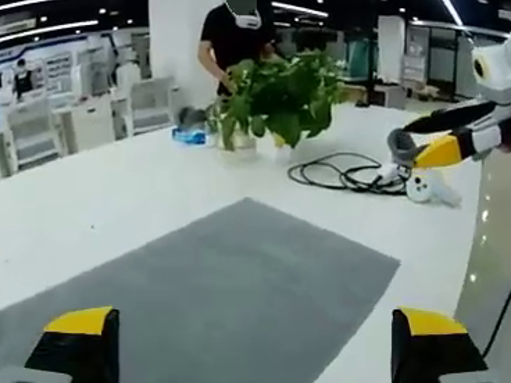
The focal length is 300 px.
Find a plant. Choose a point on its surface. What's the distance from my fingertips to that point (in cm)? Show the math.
Where the fingertips would meet: pixel (262, 292), depth ≈ 12.4 cm
Plant: pixel (283, 97), depth ≈ 71.3 cm
Forward = object depth − fingertip depth = 71.3 − 12.4 = 58.9 cm
Right of the fingertips ≈ 4.3 cm
Down from the fingertips ≈ -25.2 cm
Total distance = √(forward² + right² + down²) = √(58.9² + 4.3² + (-25.2)²) = 64.2 cm
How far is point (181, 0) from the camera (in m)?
2.933
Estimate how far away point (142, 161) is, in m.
0.838
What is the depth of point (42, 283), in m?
0.341
